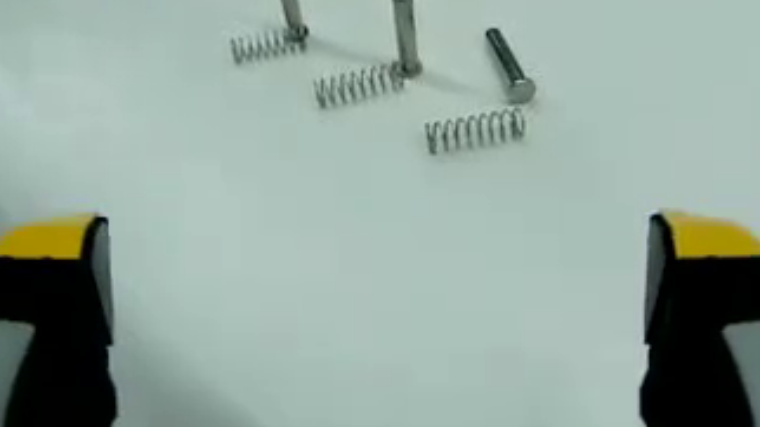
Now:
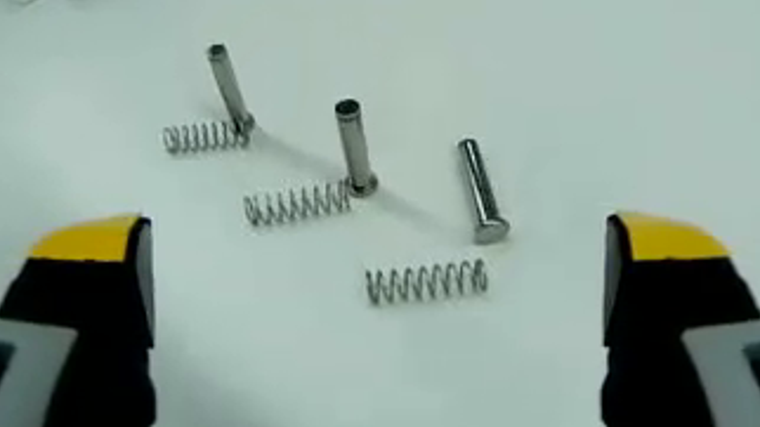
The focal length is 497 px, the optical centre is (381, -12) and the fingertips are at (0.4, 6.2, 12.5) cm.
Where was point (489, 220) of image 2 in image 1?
[519, 81]
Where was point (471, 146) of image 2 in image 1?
[495, 34]
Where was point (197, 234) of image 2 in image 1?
[270, 119]
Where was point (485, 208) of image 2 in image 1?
[514, 74]
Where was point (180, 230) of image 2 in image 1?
[254, 118]
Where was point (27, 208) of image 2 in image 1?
[99, 129]
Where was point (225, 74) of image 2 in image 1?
out of view
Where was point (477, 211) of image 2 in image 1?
[507, 81]
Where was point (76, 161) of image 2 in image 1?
[144, 80]
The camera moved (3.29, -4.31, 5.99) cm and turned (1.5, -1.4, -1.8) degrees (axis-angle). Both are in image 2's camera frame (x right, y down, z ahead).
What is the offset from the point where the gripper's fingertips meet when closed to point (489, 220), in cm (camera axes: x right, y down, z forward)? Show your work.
Match in image 1: (519, 81)
Lens distortion: too large to triangulate
Depth ≈ 20.1 cm
Right of the camera ≈ 4.8 cm
Down from the camera ≈ 10.4 cm
Offset = (right, down, depth) - fingertips = (4.8, 10.4, 20.1) - (0.4, 6.2, 12.5) = (4.4, 4.2, 7.6) cm
Would the fingertips close on that exact spot? no
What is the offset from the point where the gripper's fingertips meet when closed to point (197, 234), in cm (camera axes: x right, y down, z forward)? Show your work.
Match in image 1: (270, 119)
Lens distortion: too large to triangulate
Depth ≈ 21.7 cm
Right of the camera ≈ -9.3 cm
Down from the camera ≈ 12.5 cm
Offset = (right, down, depth) - fingertips = (-9.3, 12.5, 21.7) - (0.4, 6.2, 12.5) = (-9.7, 6.3, 9.2) cm
Would the fingertips close on that exact spot? no
